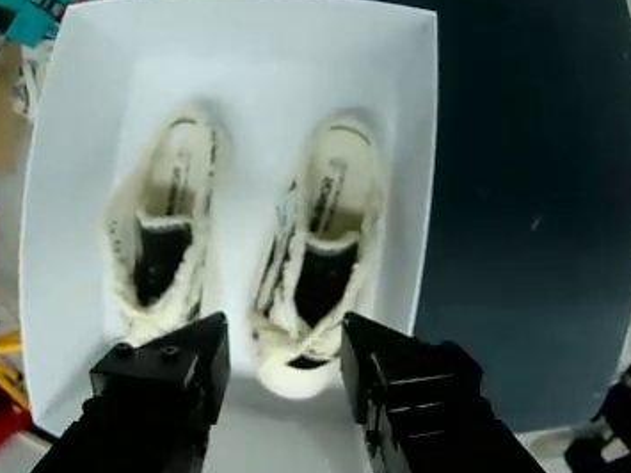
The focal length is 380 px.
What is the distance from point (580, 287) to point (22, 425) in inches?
72.34

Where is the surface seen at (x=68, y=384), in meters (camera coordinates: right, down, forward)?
(-0.232, 0.154, 0.288)

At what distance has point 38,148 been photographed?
0.228 m

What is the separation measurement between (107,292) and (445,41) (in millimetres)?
461

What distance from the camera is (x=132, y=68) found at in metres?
0.345

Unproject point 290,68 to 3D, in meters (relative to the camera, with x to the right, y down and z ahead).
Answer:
(-0.023, -0.165, 0.345)

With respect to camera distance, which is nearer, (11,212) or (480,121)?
(480,121)

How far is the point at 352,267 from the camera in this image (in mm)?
267

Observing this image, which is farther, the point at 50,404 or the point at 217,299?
the point at 217,299

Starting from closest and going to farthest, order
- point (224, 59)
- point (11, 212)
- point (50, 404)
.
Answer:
point (50, 404) < point (224, 59) < point (11, 212)

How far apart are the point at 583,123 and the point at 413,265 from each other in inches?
12.85

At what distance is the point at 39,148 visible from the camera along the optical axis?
231 mm

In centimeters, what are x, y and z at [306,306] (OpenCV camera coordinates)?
(-0.7, 5.7, 30.1)

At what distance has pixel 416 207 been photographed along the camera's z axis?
0.251m

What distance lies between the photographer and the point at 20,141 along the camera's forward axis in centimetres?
112.9

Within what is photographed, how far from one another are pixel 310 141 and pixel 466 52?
0.690ft

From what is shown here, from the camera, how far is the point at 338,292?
0.297 m

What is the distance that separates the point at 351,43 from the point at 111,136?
257 mm

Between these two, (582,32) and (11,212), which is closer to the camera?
(582,32)

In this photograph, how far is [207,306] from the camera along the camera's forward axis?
1.207 feet

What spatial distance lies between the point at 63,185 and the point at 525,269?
1.540ft

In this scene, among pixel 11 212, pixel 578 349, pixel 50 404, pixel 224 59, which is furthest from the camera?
pixel 11 212

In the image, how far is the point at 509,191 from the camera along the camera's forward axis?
0.366m
